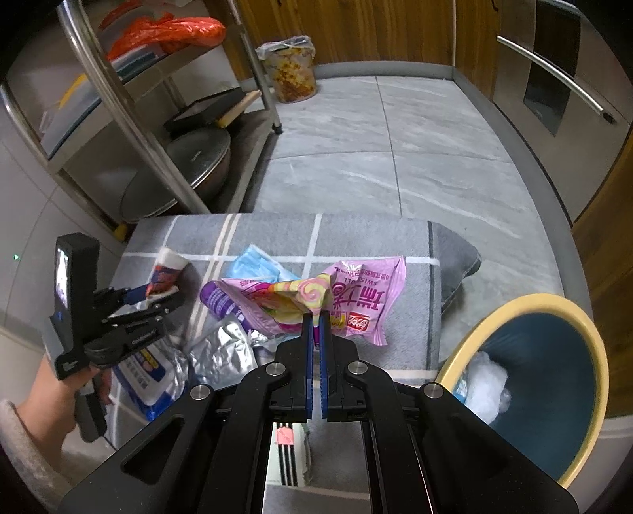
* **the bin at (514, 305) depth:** 16.7 cm.
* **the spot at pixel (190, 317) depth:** 26.6 cm.
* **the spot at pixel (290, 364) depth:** 8.5 cm.
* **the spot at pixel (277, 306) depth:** 13.5 cm.
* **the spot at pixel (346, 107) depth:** 84.9 cm.
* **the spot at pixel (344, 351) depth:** 9.2 cm.
